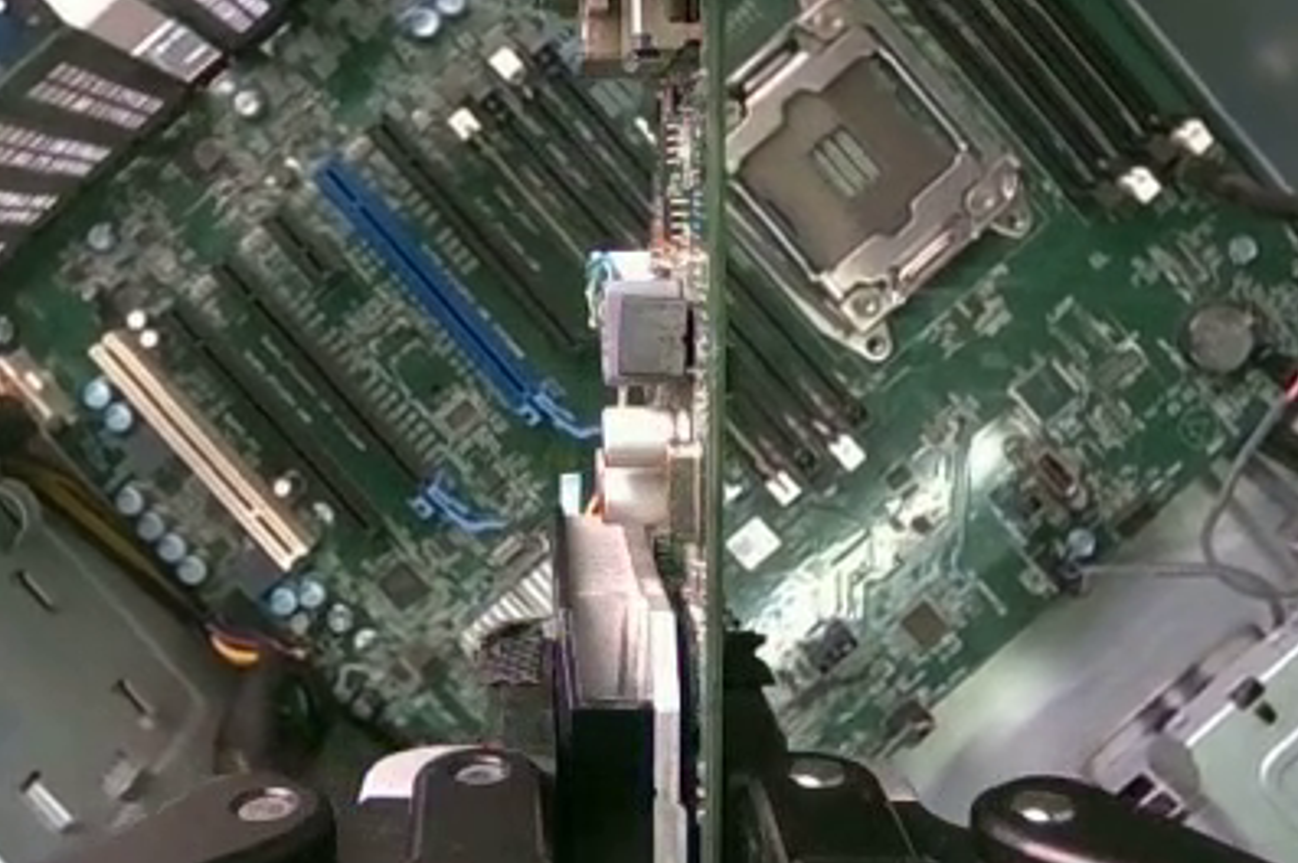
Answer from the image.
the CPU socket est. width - 3.3 inches
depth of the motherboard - 14.9 inches
